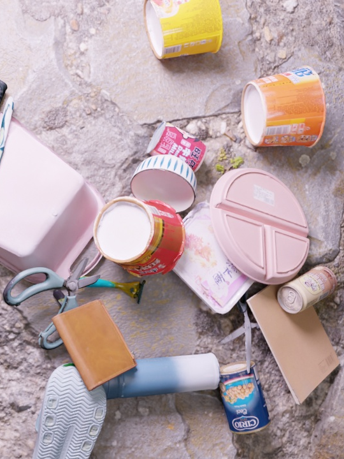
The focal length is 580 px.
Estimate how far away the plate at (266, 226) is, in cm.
107.4
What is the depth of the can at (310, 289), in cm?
109.3
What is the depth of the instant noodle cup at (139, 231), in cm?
97.3
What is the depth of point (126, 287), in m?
1.01
